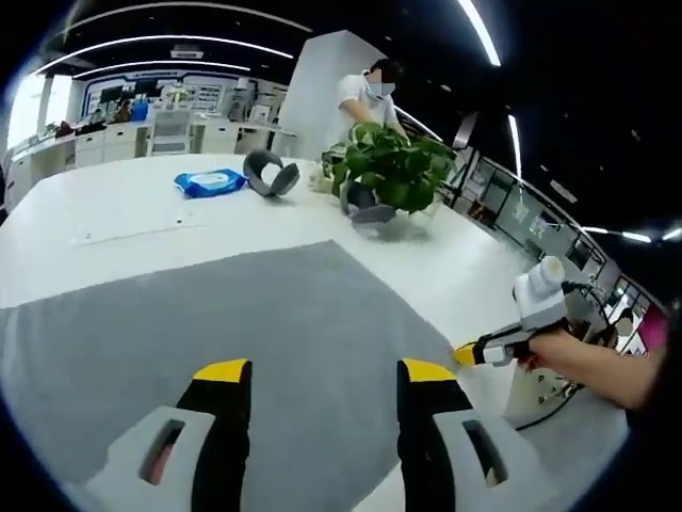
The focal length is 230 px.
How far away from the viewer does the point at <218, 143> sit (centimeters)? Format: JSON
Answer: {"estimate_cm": 209.4}
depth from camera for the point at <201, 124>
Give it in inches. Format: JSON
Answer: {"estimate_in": 73.8}
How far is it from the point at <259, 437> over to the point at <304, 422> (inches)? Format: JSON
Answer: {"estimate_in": 1.7}
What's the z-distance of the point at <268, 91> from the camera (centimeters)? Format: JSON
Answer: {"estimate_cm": 450.1}
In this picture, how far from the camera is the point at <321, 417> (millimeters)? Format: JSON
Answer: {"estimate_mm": 173}
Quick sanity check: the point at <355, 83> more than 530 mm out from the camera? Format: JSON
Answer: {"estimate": true}
